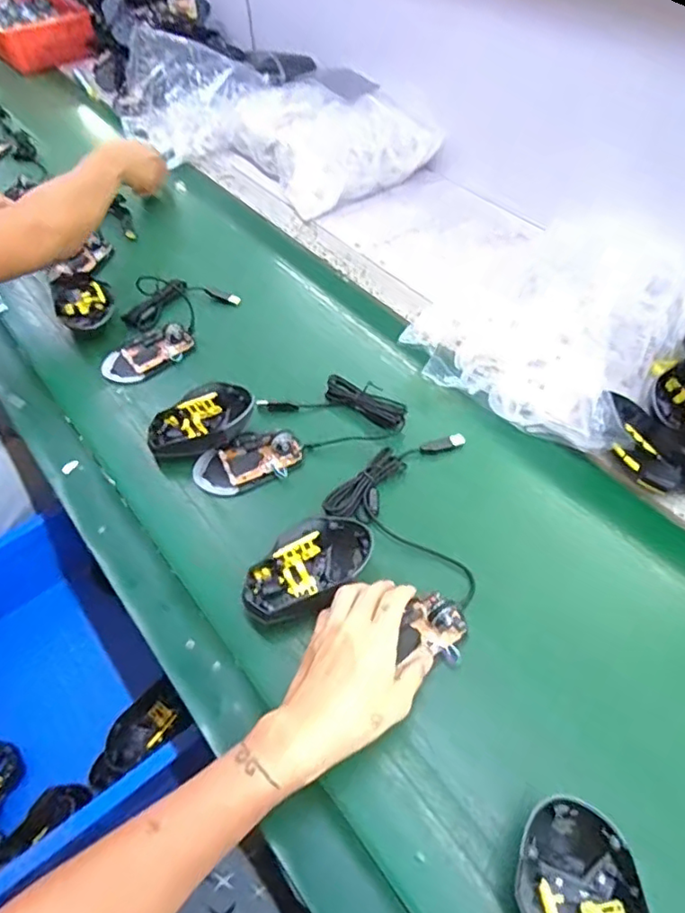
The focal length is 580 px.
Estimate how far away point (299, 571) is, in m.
0.490
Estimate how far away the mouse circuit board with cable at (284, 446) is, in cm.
62.0
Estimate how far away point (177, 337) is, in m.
0.709
